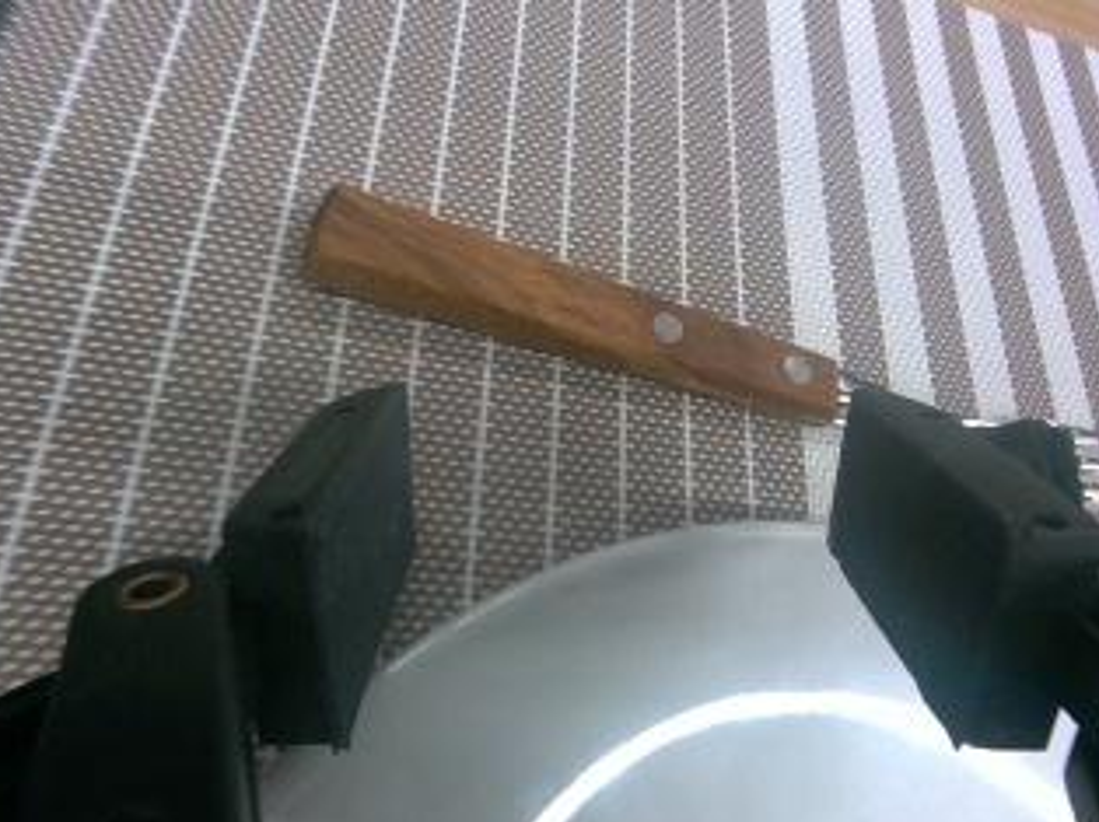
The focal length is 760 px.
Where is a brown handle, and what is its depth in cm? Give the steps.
Position in the image: (393, 257)
Endpoints: (563, 354), (590, 274)
Size in pixels = √((590 - 563)² + (354 - 274)²) = 84 px
Actual size ≈ 1.5 cm
Distance = focal length × actual size / size in pixels = 760 × 1.5 / 84 = 13.6 cm
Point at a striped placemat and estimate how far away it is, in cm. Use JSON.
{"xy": [883, 176], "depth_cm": 18.4}
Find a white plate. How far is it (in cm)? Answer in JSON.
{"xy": [666, 697], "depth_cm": 11.5}
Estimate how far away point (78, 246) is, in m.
0.124
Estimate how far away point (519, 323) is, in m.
0.130
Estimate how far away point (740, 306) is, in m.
0.157
